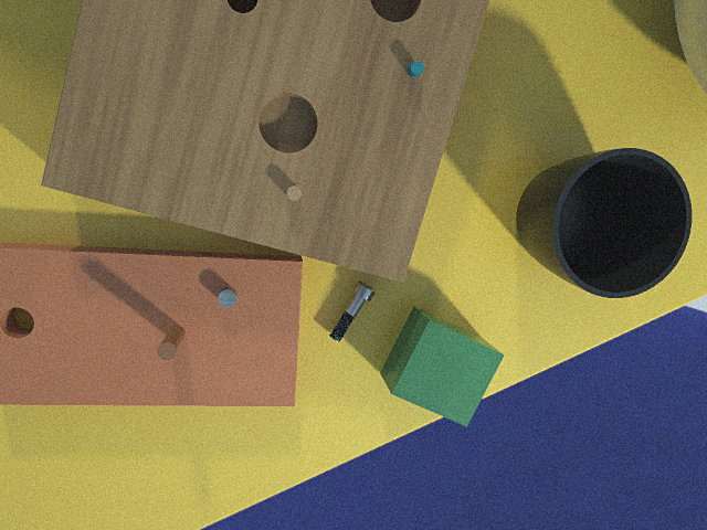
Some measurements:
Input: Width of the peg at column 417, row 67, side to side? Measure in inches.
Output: ~0.2 in
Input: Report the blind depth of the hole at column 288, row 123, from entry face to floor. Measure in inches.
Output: ~0.3 in
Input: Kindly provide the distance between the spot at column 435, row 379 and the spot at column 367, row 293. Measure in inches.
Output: ~1.8 in
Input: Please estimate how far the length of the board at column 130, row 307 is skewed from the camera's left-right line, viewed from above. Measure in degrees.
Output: ~4°
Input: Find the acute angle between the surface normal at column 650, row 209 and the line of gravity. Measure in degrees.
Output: ~84°
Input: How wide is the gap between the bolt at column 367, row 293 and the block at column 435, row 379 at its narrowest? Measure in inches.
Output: ~0.8 in
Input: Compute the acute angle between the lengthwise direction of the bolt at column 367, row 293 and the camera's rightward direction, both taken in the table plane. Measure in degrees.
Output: ~58°
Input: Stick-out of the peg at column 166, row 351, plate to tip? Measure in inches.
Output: ~0.9 in
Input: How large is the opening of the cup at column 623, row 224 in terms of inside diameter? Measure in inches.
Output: ~2.1 in
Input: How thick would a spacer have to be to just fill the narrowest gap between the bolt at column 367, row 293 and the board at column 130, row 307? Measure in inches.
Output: ~0.6 in
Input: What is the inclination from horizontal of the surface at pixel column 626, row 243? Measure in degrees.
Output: ~82°
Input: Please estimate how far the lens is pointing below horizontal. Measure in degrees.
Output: ~78°
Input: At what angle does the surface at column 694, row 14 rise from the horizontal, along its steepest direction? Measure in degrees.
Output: ~78°
